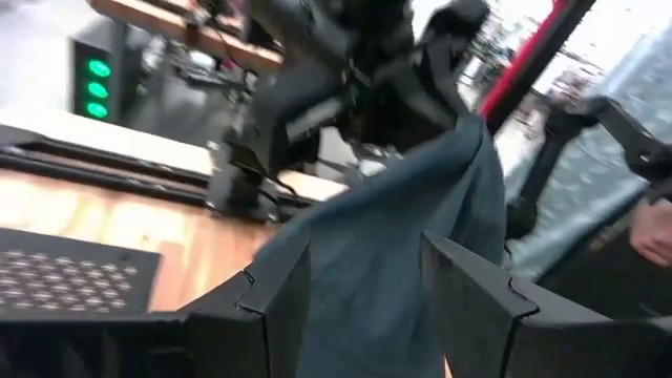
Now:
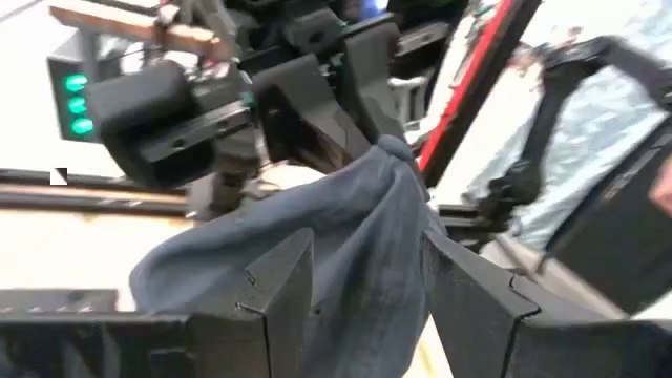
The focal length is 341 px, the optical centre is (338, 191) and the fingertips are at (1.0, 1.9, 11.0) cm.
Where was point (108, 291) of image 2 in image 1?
[154, 255]
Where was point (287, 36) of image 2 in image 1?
[383, 47]
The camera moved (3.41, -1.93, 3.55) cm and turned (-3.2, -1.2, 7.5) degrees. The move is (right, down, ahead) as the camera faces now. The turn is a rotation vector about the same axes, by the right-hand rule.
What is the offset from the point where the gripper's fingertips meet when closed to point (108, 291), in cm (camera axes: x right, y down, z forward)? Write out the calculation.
Same point in image 1: (154, 255)
Lens distortion: small
Without the rotation = (154, 255) rotated by (3.2, 1.2, -7.5) degrees = (173, 257)
Parallax in x = 173 - 108 = 65 px
Pixels from centre = 173 - 338 = -165 px
Depth = (focal length * move right - pixels from centre * move ahead) / parallax = (341 * 3.41 - (-165) * 3.55) / 65 = (1162.81 - (-585.75)) / 65 = 1748.56 / 65 = 26.9 cm
Right of the camera: about -18.4 cm
Down from the camera: about 8.0 cm
Offset = (right, down, depth) - fingertips = (-18.4, 8.0, 26.9) - (1.0, 1.9, 11.0) = (-19.4, 6.1, 15.9) cm
Would the fingertips close on that exact spot? no
